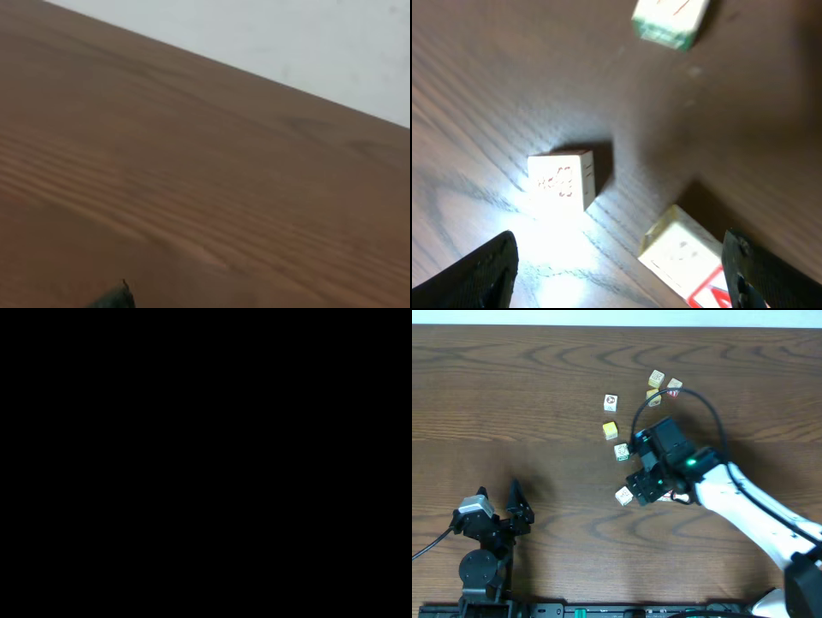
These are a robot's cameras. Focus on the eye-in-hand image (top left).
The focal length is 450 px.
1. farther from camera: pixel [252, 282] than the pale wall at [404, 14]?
No
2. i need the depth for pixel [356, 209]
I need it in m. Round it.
Approximately 0.40 m
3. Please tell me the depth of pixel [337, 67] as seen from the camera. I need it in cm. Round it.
Approximately 56 cm
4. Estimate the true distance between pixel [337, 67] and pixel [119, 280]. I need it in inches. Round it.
Approximately 16 in
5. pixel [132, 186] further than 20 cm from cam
Yes
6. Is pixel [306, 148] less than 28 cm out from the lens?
No
